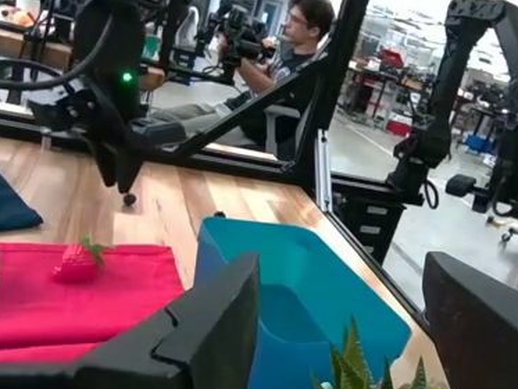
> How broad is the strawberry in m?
0.034
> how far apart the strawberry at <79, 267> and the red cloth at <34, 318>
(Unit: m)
0.066
